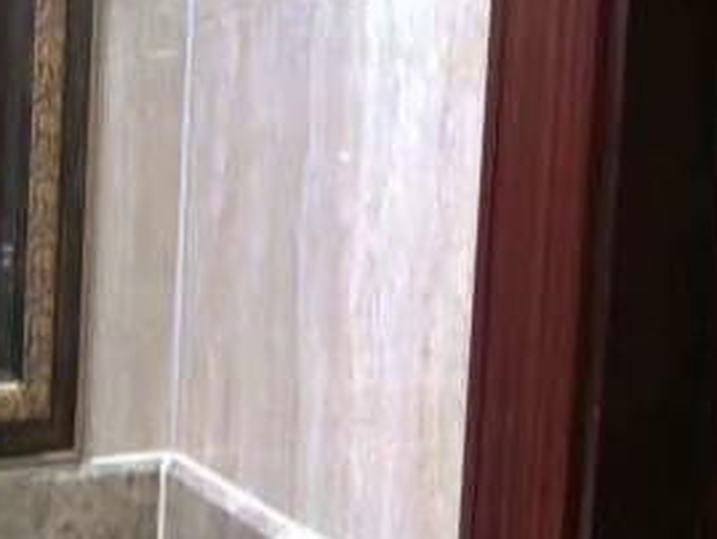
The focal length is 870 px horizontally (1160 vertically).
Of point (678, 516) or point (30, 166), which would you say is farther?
point (30, 166)

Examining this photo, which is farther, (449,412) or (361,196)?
(361,196)

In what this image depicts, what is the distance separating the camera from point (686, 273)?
436mm

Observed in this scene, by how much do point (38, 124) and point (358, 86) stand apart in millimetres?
244

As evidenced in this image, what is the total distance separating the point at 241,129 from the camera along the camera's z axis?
26.60 inches

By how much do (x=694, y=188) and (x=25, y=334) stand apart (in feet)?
1.561

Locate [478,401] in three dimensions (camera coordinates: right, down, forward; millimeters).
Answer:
(61, 51, 436)

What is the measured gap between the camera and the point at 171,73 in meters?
0.742

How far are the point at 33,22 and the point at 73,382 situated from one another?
0.657 feet

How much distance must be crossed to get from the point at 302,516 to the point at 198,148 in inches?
10.22

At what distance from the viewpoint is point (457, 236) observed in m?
0.484

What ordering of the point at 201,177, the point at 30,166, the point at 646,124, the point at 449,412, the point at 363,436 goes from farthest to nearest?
the point at 201,177 → the point at 30,166 → the point at 363,436 → the point at 449,412 → the point at 646,124

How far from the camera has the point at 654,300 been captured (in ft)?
1.396

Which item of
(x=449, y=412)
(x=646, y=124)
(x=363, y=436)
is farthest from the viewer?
(x=363, y=436)

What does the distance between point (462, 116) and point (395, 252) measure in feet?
0.253

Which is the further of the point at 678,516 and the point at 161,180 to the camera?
the point at 161,180

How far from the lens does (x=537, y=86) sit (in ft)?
1.372

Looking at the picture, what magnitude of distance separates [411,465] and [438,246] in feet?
0.318

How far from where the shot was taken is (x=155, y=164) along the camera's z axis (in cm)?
73.6

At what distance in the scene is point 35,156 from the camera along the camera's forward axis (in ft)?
2.135

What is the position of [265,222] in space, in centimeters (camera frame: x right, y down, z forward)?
(-6.7, -2.5, 64.2)

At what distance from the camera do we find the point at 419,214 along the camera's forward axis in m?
0.510

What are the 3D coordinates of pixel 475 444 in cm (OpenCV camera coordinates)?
(6.0, 6.7, 43.6)
